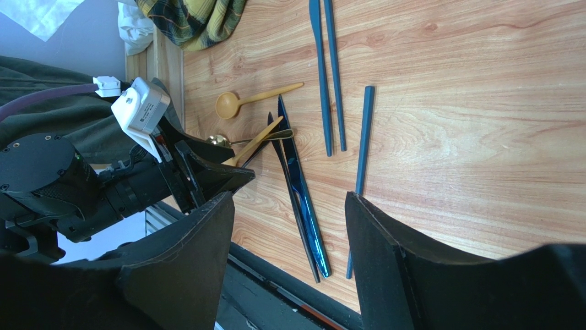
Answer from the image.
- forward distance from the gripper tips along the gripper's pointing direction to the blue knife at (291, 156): 15 centimetres
